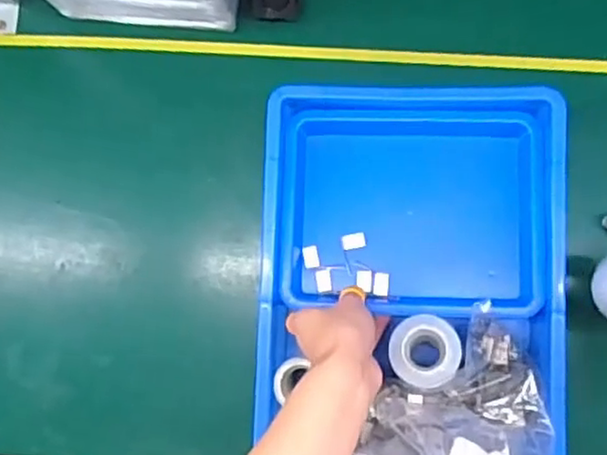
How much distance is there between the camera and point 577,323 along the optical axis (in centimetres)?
66.2

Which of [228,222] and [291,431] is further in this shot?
[228,222]

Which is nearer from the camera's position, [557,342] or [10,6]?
[557,342]

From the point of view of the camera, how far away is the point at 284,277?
558 millimetres

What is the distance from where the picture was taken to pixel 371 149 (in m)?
0.586

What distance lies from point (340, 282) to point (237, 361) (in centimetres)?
12.5

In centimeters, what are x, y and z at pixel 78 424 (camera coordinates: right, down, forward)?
(-20.4, 18.0, 61.1)

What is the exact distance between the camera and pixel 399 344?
1.724 ft

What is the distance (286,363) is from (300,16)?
33.0 centimetres

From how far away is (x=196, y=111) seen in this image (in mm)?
655

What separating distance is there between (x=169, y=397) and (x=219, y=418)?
51 mm

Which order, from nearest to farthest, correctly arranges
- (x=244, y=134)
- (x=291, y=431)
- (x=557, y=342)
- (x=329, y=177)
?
1. (x=291, y=431)
2. (x=557, y=342)
3. (x=329, y=177)
4. (x=244, y=134)

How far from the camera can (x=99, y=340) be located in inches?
24.52

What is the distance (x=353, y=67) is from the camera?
26.55 inches

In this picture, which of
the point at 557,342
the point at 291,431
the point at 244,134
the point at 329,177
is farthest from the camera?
the point at 244,134

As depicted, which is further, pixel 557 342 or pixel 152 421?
pixel 152 421

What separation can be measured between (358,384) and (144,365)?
0.818ft

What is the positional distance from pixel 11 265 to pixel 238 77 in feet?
0.934

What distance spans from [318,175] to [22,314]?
1.022 ft

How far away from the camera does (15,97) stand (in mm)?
658

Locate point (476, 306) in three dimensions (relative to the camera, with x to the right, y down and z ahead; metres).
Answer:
(0.141, 0.064, 0.533)

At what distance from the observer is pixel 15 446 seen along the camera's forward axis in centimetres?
61.4

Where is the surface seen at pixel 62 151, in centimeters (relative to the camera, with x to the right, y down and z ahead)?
(-23.4, -7.4, 65.2)
